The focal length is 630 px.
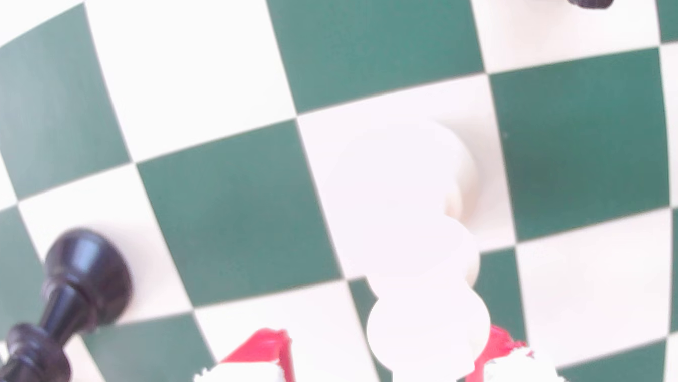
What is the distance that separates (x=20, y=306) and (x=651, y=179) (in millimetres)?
161

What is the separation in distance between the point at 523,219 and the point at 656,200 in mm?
31

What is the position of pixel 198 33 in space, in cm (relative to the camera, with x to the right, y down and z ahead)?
(-2.8, -3.1, 11.3)

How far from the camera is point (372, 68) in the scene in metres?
0.115

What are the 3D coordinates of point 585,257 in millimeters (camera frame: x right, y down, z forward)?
(54, 14, 128)

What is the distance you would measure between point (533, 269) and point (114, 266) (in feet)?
0.309

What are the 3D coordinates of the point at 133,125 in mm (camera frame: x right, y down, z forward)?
(-43, -14, 121)

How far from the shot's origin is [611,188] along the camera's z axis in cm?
12.1

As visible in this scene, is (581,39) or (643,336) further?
(643,336)

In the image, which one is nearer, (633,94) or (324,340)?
(633,94)

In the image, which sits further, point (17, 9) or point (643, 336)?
point (643, 336)

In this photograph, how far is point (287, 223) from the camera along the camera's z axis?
12.8 cm

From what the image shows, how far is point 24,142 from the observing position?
0.124 meters

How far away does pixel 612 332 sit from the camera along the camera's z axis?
5.33 inches

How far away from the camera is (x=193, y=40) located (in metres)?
0.114

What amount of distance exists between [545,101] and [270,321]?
7.7 cm

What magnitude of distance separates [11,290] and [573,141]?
144mm

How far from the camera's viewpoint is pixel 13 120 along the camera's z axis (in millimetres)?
122

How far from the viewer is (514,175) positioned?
0.397 ft

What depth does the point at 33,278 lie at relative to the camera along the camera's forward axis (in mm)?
139

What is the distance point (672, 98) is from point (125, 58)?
113mm
